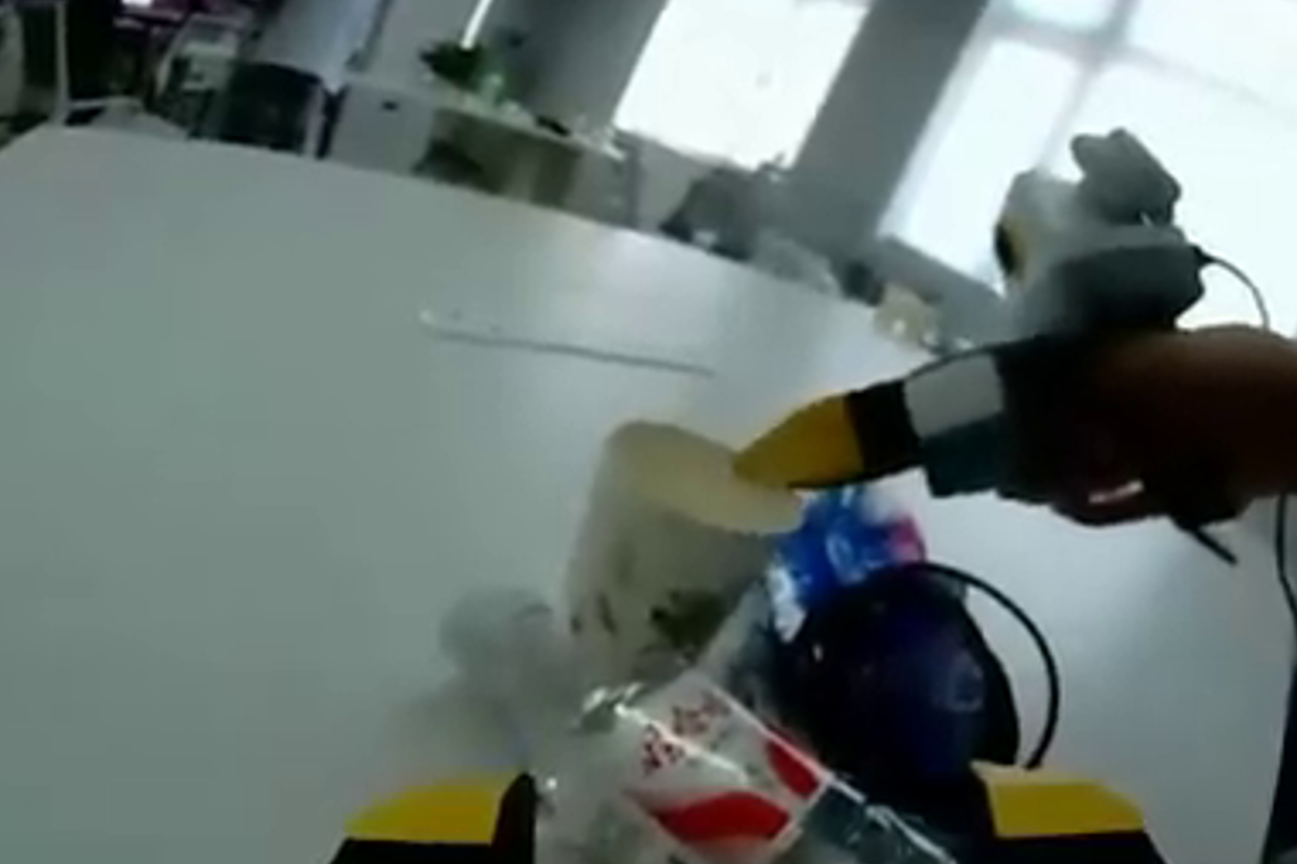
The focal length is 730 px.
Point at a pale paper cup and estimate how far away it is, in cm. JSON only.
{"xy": [677, 534], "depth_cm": 20.4}
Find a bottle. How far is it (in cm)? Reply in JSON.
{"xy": [701, 845], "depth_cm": 14.6}
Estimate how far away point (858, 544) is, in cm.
33.9
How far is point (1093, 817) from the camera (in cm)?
8.4
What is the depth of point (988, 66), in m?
2.57
